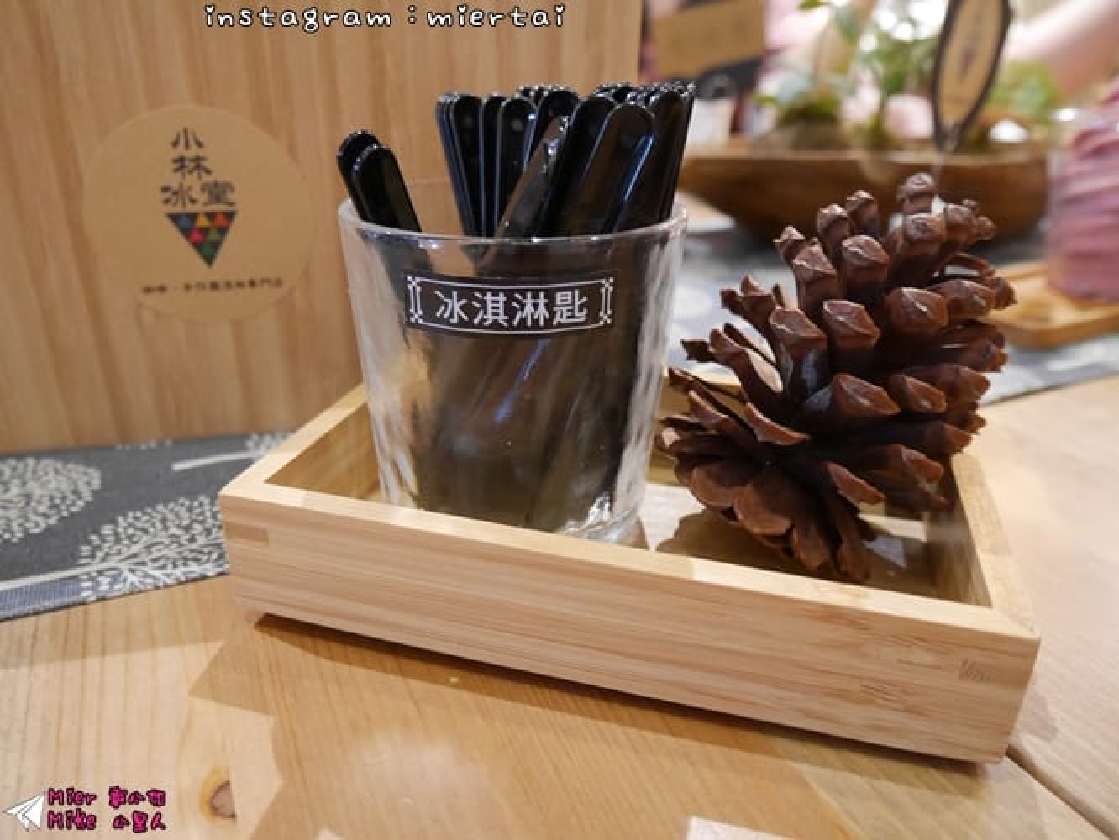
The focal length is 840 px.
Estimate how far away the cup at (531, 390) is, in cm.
24.5
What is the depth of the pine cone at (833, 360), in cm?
21.1
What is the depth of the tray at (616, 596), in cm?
24.0
